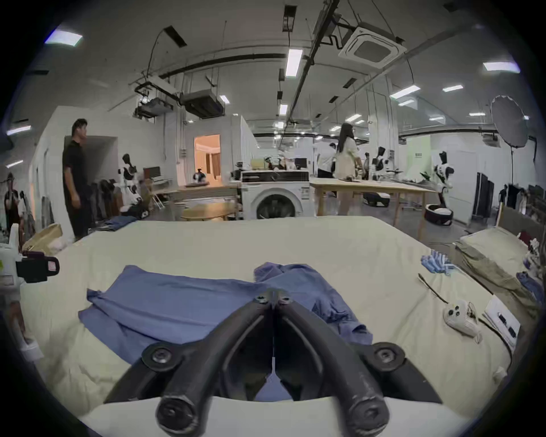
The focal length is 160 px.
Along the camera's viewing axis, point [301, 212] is 1420 mm out.
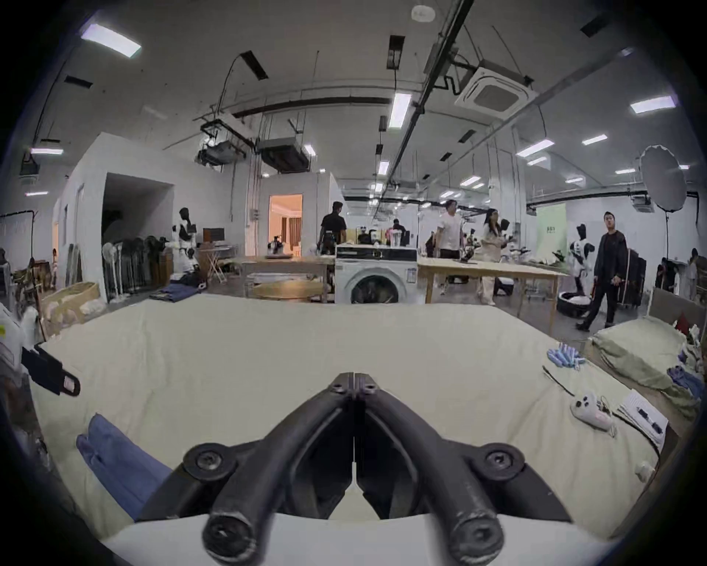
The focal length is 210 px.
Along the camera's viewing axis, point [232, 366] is 433 mm out.
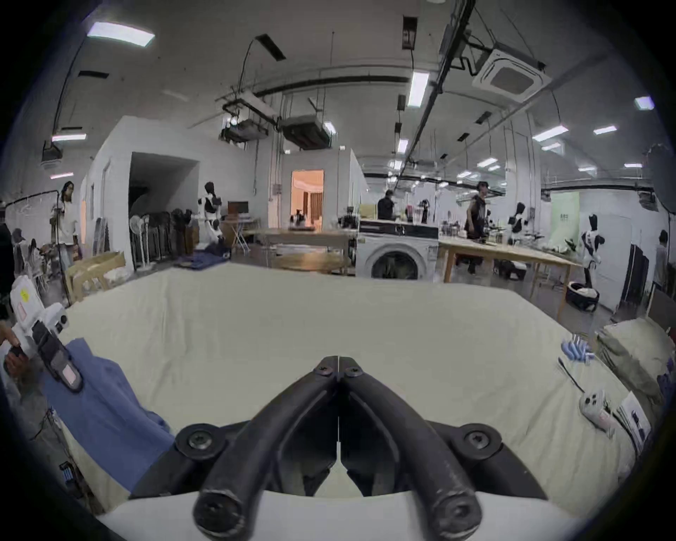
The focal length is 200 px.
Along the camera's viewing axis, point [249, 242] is 5426 mm out.
